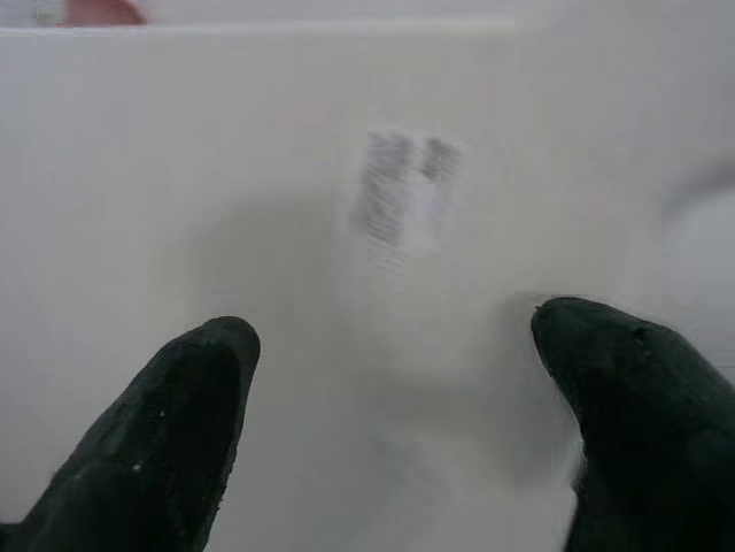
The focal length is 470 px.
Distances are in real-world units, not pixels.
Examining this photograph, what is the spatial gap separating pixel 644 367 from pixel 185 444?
6.9cm

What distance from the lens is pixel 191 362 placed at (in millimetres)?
76

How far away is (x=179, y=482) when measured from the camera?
0.212 ft

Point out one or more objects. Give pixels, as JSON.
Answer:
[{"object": "white panel", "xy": [231, 173]}]

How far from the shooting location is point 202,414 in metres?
0.07

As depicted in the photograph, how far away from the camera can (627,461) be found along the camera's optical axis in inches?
2.73

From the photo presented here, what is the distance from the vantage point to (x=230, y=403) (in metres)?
0.08

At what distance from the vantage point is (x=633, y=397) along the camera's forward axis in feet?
0.23

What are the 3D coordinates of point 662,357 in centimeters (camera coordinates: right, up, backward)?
(4.3, -1.1, -7.0)

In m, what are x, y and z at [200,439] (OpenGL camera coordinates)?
(-0.026, -0.024, -0.071)

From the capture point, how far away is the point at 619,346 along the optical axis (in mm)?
75

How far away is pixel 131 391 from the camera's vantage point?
0.07 m

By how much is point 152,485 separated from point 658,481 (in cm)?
6.8
